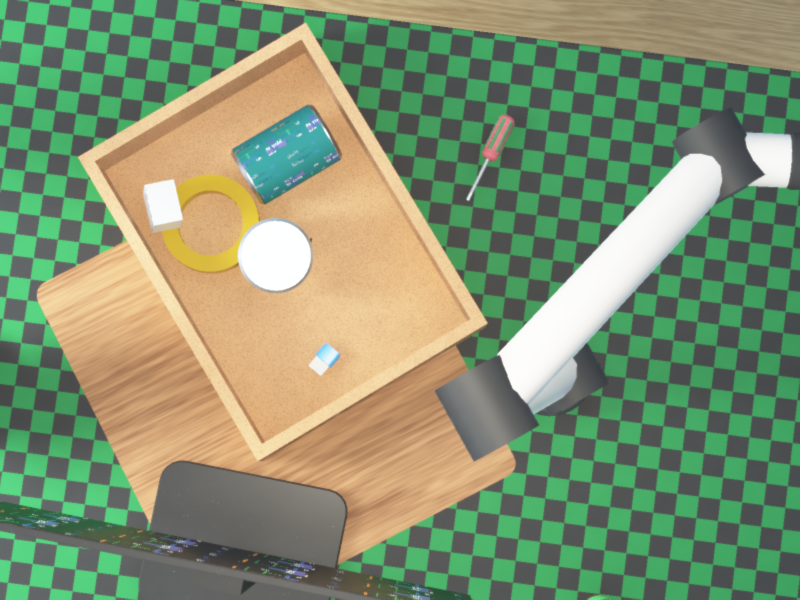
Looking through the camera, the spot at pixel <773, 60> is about ten feet away.
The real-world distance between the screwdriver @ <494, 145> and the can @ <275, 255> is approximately one foot.
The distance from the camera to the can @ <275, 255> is seven feet.
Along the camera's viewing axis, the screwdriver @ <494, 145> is seven feet out.
